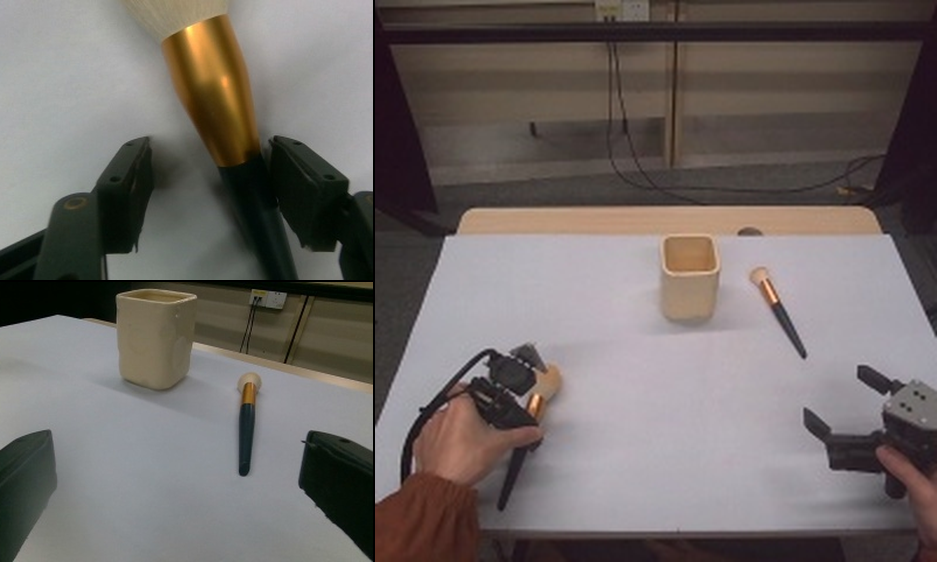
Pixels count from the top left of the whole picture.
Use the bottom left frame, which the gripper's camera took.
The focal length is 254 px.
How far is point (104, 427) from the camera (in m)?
0.27
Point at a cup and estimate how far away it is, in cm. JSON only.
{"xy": [156, 337], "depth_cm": 28.6}
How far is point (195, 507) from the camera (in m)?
0.19
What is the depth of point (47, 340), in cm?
48.7
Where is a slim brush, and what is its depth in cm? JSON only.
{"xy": [245, 422], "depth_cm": 26.0}
